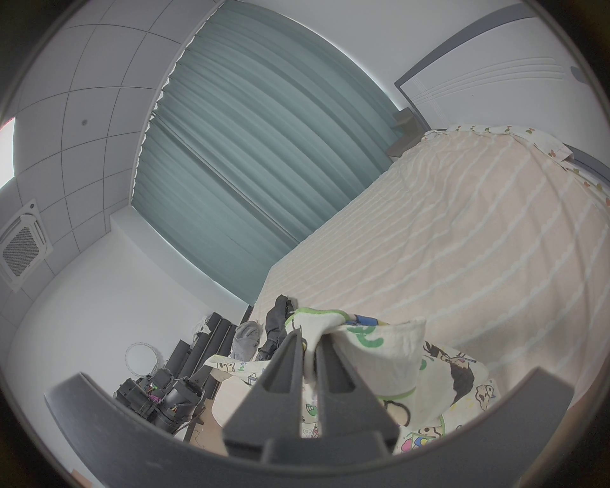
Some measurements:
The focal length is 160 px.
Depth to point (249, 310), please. Close to 272.5 cm.
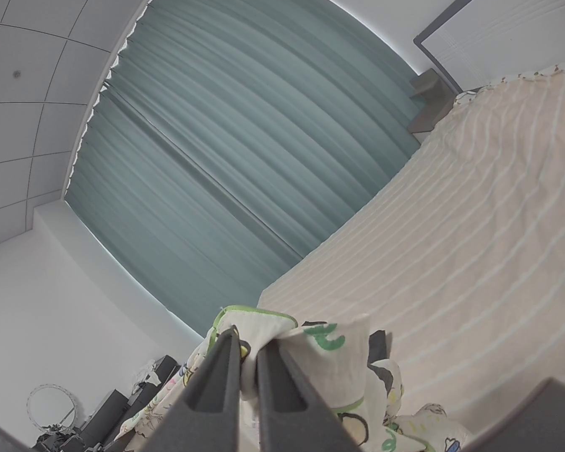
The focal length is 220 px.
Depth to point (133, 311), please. Close to 196.6 cm.
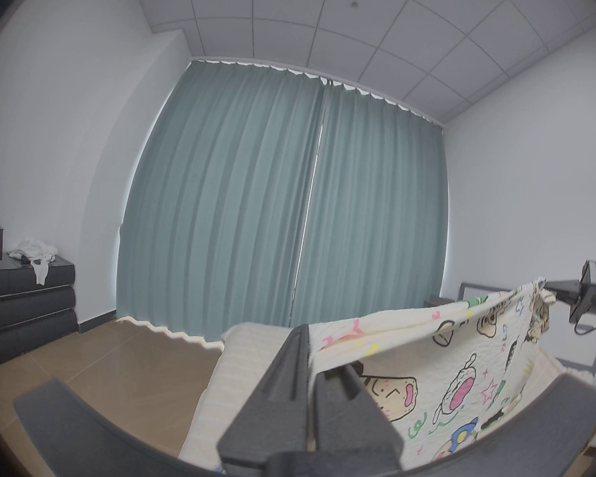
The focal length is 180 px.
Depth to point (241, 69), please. Close to 155.4 cm.
